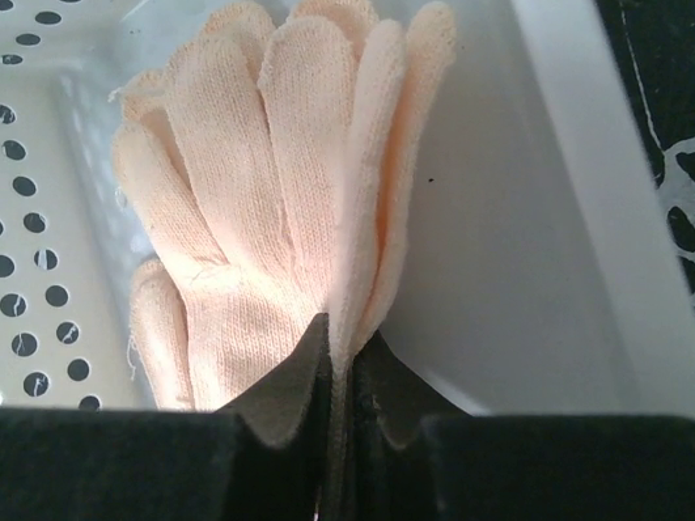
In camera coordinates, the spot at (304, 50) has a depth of 132 mm.
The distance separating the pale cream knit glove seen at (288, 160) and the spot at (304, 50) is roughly 29 mm.
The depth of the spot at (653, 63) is 107 mm.
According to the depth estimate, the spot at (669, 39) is 105 mm from the camera.
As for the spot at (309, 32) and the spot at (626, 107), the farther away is the spot at (309, 32).
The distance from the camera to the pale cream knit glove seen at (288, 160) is 141 mm.
